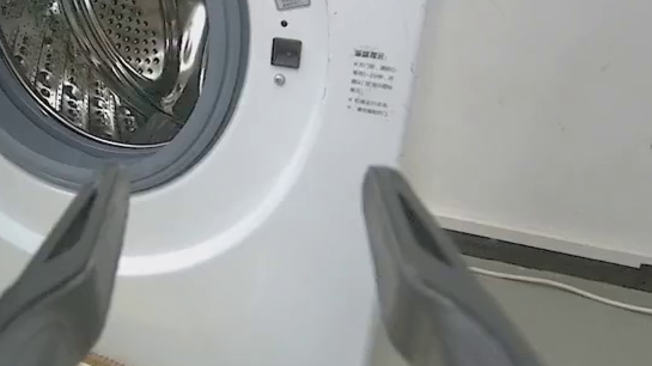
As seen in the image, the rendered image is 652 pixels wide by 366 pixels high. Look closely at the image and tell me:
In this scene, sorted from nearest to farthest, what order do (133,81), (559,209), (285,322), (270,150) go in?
(270,150), (285,322), (133,81), (559,209)

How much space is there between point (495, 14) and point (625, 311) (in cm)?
50.2

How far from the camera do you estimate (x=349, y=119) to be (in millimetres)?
432

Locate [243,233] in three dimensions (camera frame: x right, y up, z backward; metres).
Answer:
(-0.072, -0.043, -0.502)

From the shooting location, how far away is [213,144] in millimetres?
494

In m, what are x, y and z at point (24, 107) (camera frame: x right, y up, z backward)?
(-0.322, 0.081, -0.583)

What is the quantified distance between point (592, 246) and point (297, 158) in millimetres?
713

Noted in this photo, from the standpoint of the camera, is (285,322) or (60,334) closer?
(60,334)

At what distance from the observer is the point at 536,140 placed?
0.963 meters

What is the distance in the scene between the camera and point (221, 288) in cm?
53.2

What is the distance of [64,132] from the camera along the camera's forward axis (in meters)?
0.584

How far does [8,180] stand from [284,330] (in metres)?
0.316

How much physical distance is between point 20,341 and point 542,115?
95.3 cm

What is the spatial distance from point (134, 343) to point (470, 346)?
22.77 inches

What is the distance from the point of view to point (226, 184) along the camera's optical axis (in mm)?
502

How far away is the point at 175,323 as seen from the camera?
0.565 m

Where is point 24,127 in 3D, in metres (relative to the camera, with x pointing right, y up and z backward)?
(-0.309, 0.057, -0.560)

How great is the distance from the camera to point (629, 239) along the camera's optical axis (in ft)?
3.293

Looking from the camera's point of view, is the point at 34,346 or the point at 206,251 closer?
the point at 34,346

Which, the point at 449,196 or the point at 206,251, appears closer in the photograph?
the point at 206,251

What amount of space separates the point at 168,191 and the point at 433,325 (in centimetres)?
46.8

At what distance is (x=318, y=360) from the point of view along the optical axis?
1.787 feet

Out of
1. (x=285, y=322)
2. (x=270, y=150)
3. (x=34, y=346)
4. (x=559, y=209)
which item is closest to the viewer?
(x=34, y=346)
